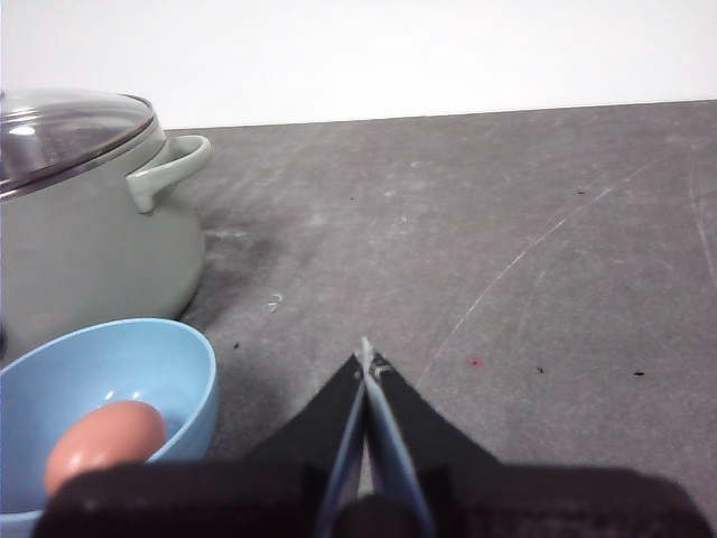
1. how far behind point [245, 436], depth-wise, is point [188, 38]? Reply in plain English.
The gap is 486 millimeters.
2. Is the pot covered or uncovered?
Covered with a lid
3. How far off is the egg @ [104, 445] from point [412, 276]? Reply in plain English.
approx 239 millimeters
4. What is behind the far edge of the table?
There is a plain white background behind the table.
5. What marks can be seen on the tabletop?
It has pale curved scratches, small dark specks and a small reddish spot.
